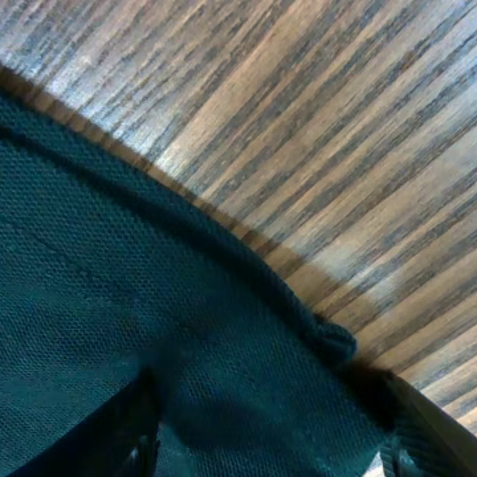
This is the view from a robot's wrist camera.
sideways move to the cloth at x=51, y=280 (metres): left: 0.041
up/down move to align with the cloth (tool frame) (metres): up: 0.031
